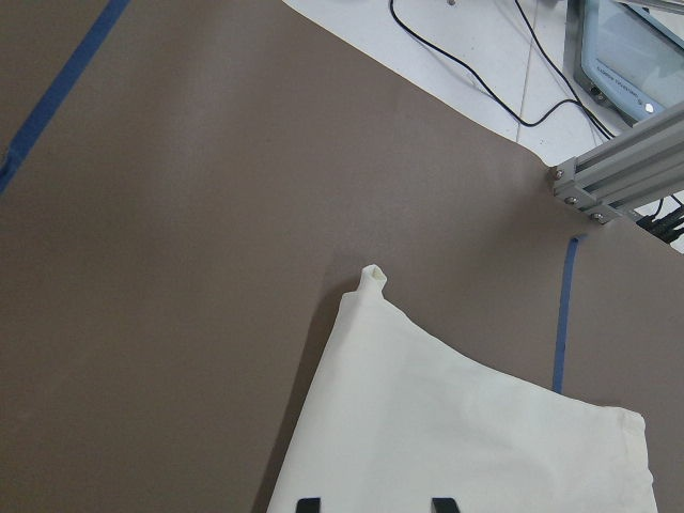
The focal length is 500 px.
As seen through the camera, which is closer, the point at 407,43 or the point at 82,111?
the point at 82,111

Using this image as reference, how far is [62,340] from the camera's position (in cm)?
25.2

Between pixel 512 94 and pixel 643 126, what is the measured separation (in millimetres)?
279

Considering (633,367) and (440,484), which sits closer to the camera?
(440,484)

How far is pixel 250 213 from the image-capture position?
31.7 centimetres

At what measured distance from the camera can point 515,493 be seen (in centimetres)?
34.5

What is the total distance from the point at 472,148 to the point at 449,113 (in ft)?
0.116

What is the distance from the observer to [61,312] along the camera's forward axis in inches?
10.05

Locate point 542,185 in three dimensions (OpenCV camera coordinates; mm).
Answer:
(179, -66, 445)

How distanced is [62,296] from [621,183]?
41.2cm

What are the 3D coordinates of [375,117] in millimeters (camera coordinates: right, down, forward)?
(26, -111, 386)

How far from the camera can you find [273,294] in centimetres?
30.9

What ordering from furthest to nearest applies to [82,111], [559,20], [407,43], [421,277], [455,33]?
[559,20] > [455,33] > [407,43] > [421,277] > [82,111]

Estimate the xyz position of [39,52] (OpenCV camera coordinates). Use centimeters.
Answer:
(-17.6, -12.0, 28.7)

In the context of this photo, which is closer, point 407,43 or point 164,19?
point 164,19

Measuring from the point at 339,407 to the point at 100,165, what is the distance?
0.200 m

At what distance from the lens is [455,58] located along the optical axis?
60.6 cm

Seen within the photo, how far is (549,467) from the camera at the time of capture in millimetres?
365

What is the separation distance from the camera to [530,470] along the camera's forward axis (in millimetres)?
356

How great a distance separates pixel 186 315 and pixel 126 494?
0.308 feet

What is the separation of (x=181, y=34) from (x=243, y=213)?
13.0 cm

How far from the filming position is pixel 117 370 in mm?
259

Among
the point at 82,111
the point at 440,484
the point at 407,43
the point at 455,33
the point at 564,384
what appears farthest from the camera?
the point at 455,33
